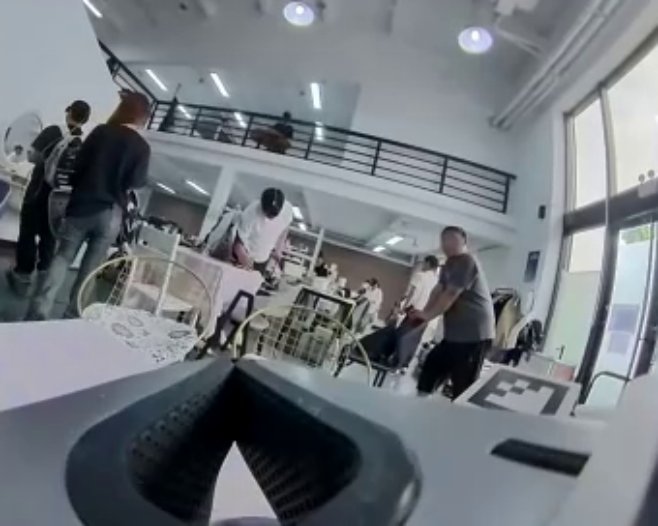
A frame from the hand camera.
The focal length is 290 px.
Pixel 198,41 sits 465.6 centimetres from the camera.
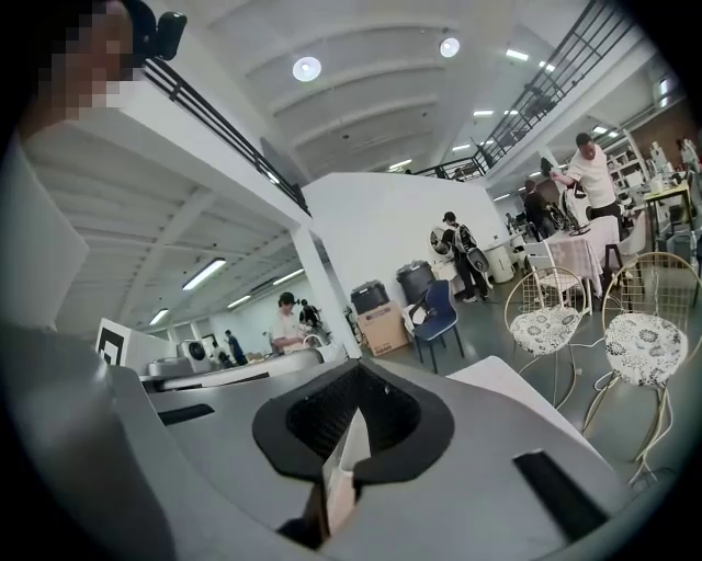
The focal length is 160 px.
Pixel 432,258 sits 279.2 centimetres from the camera.
